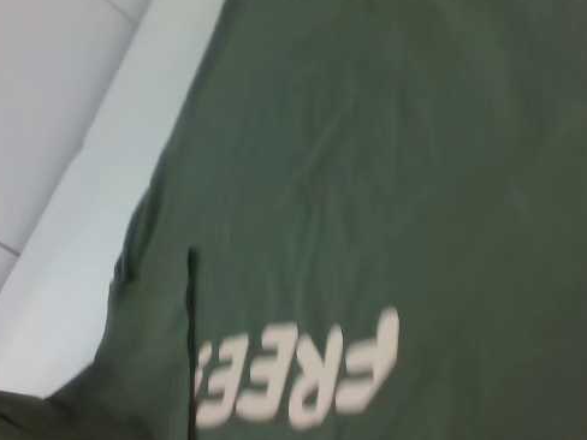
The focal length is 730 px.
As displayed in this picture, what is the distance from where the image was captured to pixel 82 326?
656mm

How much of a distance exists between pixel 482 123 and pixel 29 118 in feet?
2.483

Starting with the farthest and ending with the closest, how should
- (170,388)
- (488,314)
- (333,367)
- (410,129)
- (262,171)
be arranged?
(262,171) → (170,388) → (410,129) → (333,367) → (488,314)

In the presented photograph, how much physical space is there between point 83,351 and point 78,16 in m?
0.592

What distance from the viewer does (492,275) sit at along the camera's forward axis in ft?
1.057

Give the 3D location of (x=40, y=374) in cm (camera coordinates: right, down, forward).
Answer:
(-23.5, 14.4, 67.4)

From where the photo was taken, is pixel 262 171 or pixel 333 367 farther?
pixel 262 171

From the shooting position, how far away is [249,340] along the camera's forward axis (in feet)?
1.444

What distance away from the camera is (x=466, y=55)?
423mm

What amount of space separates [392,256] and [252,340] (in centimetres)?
11.1

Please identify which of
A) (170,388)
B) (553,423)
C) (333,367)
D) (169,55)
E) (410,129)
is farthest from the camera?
(169,55)

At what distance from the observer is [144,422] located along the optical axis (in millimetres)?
479

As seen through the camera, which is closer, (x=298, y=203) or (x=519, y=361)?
(x=519, y=361)

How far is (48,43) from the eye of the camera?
100.8 centimetres

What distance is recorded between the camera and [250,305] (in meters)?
0.461

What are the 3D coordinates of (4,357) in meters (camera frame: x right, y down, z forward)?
(-0.309, 0.147, 0.774)

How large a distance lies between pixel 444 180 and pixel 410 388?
0.373 feet

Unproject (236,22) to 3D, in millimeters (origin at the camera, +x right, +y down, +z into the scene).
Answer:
(-59, -204, 763)

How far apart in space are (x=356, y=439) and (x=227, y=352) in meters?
0.140

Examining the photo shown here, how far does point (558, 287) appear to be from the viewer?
29.2 centimetres

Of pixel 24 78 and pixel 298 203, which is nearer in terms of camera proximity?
pixel 298 203

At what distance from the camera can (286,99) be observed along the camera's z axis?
0.573 metres

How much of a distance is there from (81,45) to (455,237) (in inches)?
32.46
